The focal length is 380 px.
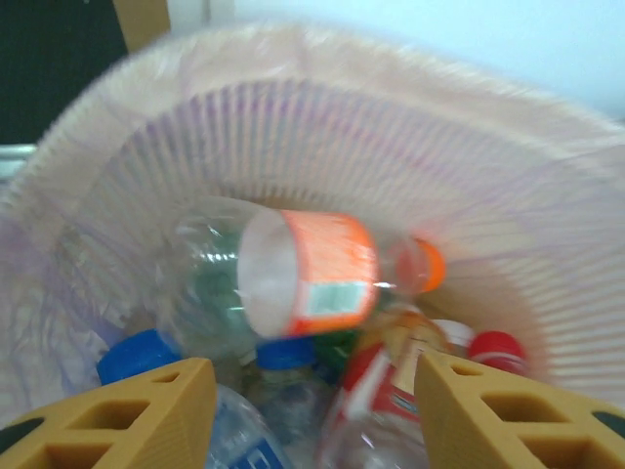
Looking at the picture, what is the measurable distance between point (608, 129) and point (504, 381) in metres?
0.125

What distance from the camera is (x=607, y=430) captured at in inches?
2.27

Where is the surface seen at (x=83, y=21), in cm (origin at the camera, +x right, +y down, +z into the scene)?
(-23.3, -21.8, 39.0)

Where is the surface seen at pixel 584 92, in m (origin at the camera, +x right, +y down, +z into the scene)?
(0.428, -0.216, 0.584)

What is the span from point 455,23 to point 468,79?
357mm

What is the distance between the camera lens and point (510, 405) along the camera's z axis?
2.80 inches

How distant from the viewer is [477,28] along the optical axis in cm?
44.2

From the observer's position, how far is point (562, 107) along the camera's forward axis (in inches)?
5.64

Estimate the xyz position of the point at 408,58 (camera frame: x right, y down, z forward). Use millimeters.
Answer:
(37, -64, 139)

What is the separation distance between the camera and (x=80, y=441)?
0.058 metres

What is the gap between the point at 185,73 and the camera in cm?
12.0

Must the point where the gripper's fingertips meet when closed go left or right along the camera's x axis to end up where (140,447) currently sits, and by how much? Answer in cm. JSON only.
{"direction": "left", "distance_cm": 2.6}

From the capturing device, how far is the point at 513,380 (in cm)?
7.4

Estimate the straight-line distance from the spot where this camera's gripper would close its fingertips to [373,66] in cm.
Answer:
10.6

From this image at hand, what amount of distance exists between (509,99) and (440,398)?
11.9 centimetres

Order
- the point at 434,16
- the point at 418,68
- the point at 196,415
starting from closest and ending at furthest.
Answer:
the point at 196,415 < the point at 418,68 < the point at 434,16

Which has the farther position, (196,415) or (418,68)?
(418,68)

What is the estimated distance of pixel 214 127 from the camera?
0.470 feet

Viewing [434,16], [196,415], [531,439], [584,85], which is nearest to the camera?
[531,439]

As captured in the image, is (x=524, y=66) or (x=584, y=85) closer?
(x=524, y=66)

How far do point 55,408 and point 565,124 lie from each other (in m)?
0.181

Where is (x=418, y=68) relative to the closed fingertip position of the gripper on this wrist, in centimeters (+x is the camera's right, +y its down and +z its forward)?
(4.0, -9.4, 4.6)

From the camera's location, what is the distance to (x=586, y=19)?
0.454 m

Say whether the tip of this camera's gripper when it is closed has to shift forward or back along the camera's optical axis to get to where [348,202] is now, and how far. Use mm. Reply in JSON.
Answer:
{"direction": "forward", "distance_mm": 90}

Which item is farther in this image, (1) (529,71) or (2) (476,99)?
(1) (529,71)

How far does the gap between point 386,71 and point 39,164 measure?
0.119 meters

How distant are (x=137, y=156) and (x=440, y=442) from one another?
0.426 feet
